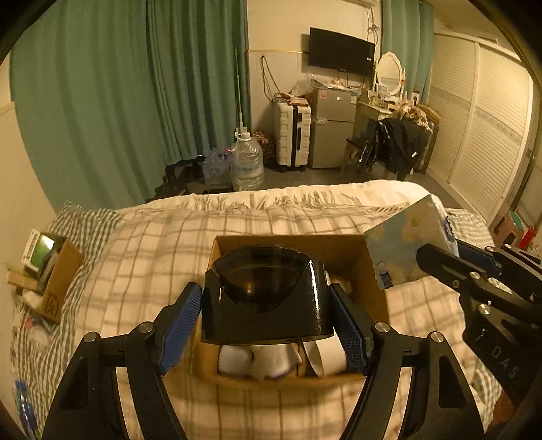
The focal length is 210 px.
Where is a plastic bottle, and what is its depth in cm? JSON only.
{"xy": [247, 165], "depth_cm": 155.5}
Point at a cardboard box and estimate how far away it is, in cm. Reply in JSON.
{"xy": [345, 257], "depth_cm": 29.6}
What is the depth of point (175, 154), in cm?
200.5
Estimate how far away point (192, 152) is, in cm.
207.1
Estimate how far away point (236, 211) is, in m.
0.47
